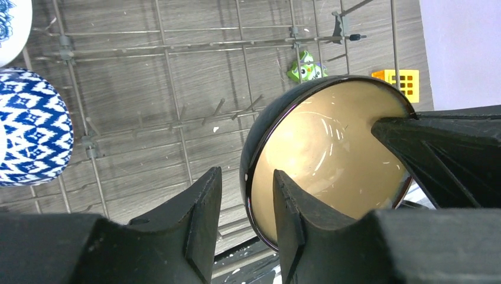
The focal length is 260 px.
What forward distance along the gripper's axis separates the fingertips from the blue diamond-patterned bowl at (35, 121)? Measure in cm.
Roughly 6.8 cm ahead of the tips.
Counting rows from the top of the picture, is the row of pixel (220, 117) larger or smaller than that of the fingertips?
The row number is smaller for pixel (220, 117).
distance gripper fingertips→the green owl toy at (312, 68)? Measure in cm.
Roughly 33.4 cm.
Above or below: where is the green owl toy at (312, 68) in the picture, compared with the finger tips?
In the picture, the green owl toy at (312, 68) is above the finger tips.
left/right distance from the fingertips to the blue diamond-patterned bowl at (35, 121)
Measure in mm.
178 mm left, roughly.
